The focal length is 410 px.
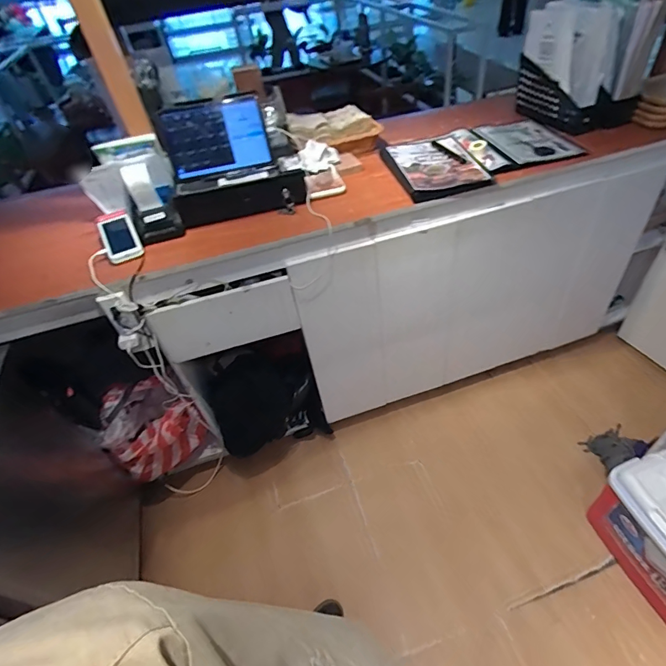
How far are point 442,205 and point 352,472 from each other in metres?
1.01

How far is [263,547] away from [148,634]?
1455 millimetres

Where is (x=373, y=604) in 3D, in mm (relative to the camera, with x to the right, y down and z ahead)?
(126, 837, 1188)

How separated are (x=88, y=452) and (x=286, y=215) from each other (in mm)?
951

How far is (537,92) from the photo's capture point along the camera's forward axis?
52.36 inches

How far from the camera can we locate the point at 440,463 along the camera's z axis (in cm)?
154.5

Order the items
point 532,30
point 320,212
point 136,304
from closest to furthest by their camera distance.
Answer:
point 136,304 < point 320,212 < point 532,30

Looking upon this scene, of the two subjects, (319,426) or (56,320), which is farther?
(319,426)

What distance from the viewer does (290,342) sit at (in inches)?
58.76

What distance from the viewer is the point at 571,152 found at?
1.21m

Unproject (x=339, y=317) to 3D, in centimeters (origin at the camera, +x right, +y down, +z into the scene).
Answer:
(2.4, -4.3, 130.5)

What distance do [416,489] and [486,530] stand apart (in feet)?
0.93

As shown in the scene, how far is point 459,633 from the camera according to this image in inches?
45.32

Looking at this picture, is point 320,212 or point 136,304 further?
point 320,212

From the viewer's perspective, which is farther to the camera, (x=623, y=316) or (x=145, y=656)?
(x=623, y=316)

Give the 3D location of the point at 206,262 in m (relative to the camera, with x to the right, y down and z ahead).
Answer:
(-0.310, -0.169, 1.062)

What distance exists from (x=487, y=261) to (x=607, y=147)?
533mm

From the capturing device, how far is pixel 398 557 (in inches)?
53.49

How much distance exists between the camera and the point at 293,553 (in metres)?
1.39

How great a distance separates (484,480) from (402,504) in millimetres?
330

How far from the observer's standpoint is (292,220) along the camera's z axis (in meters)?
1.16

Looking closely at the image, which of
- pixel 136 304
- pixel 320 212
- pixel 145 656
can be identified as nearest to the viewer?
pixel 145 656

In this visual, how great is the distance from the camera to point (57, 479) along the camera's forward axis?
1.27 meters
